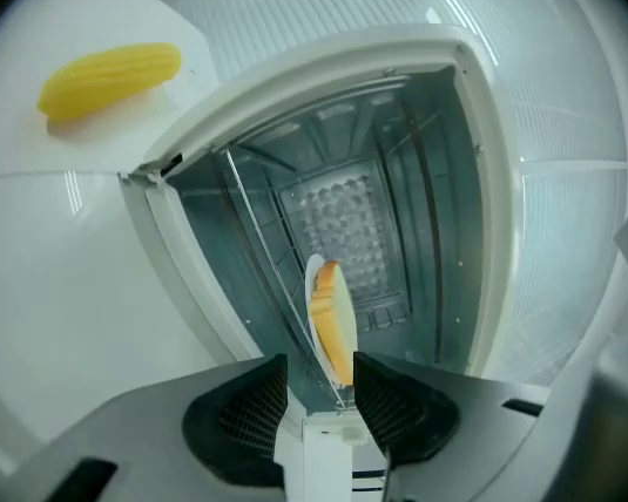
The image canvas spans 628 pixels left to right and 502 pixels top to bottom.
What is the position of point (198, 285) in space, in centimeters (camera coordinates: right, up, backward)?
(-9.4, -2.7, -12.8)

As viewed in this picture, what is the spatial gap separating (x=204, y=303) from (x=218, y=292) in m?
0.015

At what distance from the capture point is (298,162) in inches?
8.82

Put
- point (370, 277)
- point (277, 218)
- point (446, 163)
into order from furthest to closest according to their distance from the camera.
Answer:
point (370, 277)
point (277, 218)
point (446, 163)

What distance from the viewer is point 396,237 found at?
0.340m

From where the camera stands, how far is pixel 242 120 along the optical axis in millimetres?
93

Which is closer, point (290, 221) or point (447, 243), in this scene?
point (447, 243)

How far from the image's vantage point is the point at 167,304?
0.384 ft

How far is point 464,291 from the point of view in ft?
0.464

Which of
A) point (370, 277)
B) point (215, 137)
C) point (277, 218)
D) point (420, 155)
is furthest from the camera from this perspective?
point (370, 277)

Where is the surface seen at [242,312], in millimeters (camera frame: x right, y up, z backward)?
(-69, -59, -157)

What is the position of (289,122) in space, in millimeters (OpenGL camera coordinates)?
(-18, 93, -113)

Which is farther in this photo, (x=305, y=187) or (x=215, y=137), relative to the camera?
(x=305, y=187)

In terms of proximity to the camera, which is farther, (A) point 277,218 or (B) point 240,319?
(A) point 277,218

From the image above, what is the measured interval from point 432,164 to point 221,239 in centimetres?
21.2

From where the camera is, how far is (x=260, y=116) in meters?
0.095

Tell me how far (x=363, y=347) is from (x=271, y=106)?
0.361 meters

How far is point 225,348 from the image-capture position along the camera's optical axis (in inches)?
5.65

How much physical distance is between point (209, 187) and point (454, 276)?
0.269 meters

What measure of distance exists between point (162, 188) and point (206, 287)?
0.284 feet

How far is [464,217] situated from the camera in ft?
0.394

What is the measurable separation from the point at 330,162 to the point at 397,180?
0.369ft

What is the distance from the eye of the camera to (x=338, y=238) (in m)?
0.365
